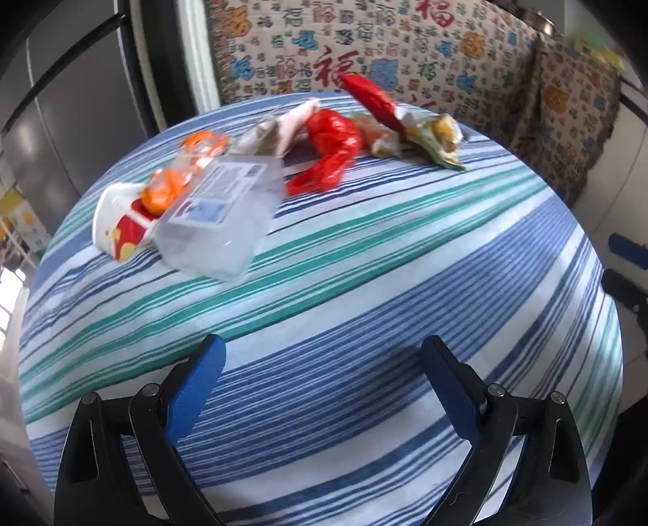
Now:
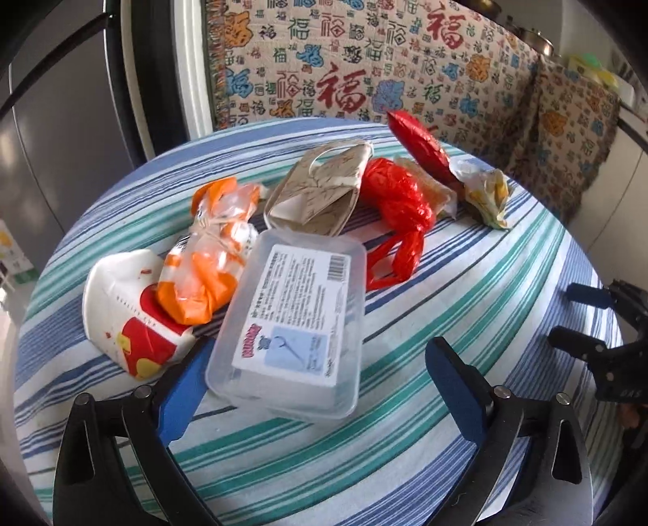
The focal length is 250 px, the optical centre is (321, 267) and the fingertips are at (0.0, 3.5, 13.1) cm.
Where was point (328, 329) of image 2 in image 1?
[231, 200]
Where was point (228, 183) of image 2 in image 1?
[203, 134]
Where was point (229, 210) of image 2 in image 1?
[199, 149]
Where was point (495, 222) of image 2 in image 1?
[442, 159]
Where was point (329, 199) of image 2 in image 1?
[265, 132]
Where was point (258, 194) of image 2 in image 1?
[227, 141]
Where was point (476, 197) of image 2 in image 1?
[412, 132]
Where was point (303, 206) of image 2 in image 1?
[252, 142]
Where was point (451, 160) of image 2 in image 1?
[398, 109]
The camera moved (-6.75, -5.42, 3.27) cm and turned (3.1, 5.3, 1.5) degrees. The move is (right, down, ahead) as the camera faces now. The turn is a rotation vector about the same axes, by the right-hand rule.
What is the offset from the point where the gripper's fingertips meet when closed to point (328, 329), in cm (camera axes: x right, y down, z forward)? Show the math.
Same point in image 1: (231, 200)
Lens distortion: too large to triangulate
Estimated depth ≈ 9.5 cm
Right of the camera = (x - centre x) * depth / focal length = (328 - 321) * 9.5 / 250 = 0.3 cm
Down from the camera = (y - centre y) * depth / focal length = (329 - 267) * 9.5 / 250 = 2.4 cm
Offset = (right, down, depth) - fingertips = (0.3, 2.4, 9.5) - (0.0, 3.5, 13.1) = (0.3, -1.1, -3.6) cm
Between the fingers? no
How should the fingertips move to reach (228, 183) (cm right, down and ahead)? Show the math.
Same point in image 1: (203, 134)
Lens distortion: too large to triangulate
Estimated depth ≈ 15.1 cm
Right of the camera ≈ -6.2 cm
Down from the camera ≈ -5.5 cm
Offset = (right, down, depth) - fingertips = (-6.2, -5.5, 15.1) - (0.0, 3.5, 13.1) = (-6.2, -9.0, 2.0) cm
Between the fingers? no
